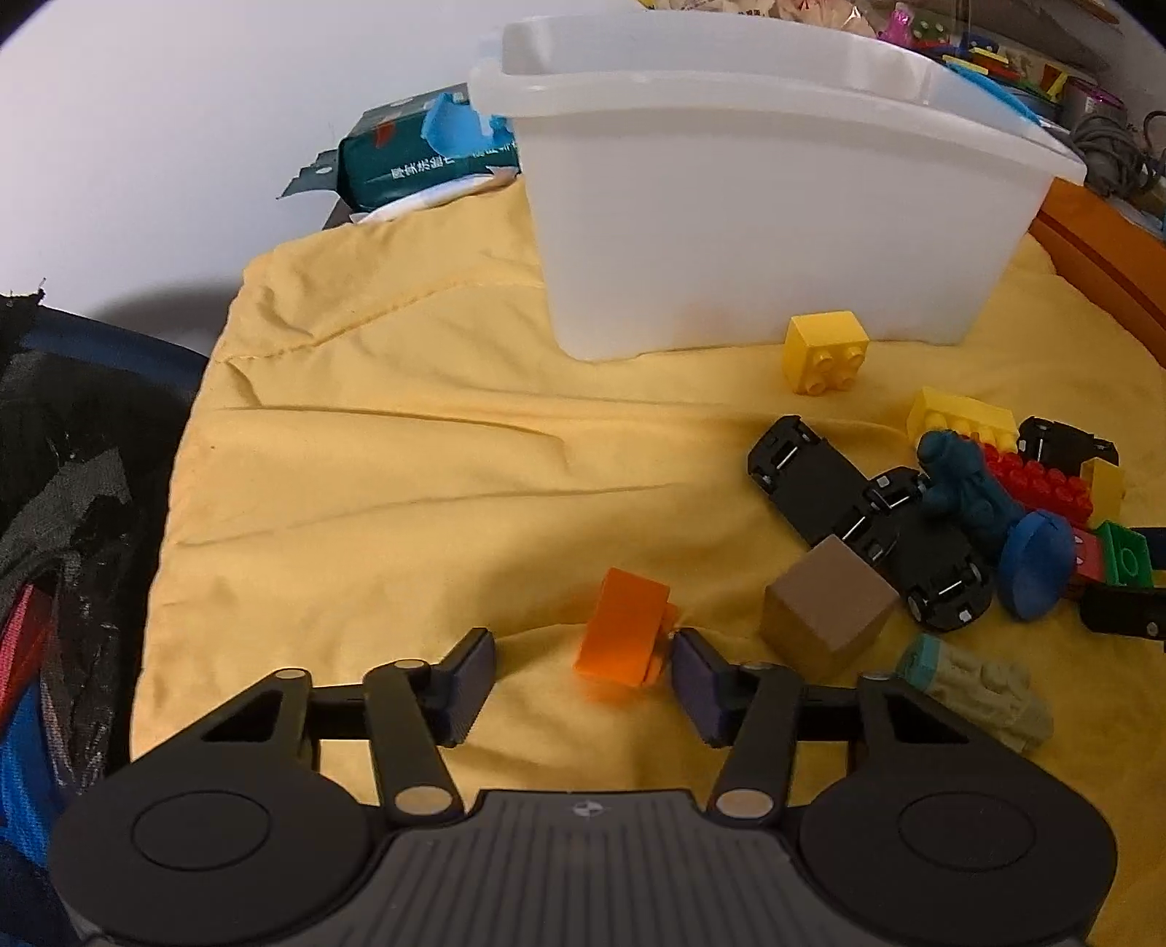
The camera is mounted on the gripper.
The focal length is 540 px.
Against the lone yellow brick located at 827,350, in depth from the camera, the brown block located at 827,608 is closer.
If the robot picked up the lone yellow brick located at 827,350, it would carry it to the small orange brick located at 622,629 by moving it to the left in the frame.
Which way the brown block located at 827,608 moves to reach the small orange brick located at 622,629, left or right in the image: left.
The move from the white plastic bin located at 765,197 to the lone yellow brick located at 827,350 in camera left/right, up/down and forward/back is 35 millimetres right, 49 millimetres down and 36 millimetres forward.
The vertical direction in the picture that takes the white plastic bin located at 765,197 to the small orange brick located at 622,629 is down.
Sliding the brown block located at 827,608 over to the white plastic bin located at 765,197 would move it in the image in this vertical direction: up.
